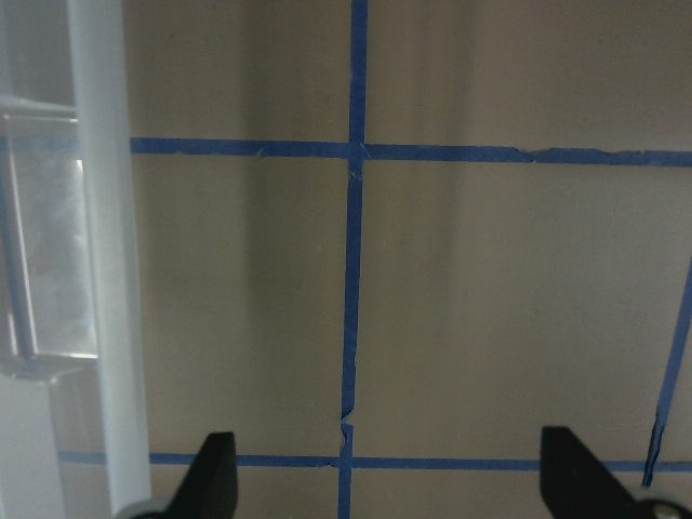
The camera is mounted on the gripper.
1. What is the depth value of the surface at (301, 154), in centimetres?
Close to 33 centimetres.
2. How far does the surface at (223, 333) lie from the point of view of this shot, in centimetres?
It's roughly 36 centimetres from the lens.
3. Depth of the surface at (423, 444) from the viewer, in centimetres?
Estimated at 39 centimetres.
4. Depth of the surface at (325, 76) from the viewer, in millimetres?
The depth is 313 millimetres.
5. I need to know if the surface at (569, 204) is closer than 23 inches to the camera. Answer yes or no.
Yes.
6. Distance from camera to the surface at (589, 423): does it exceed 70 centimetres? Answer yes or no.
No.
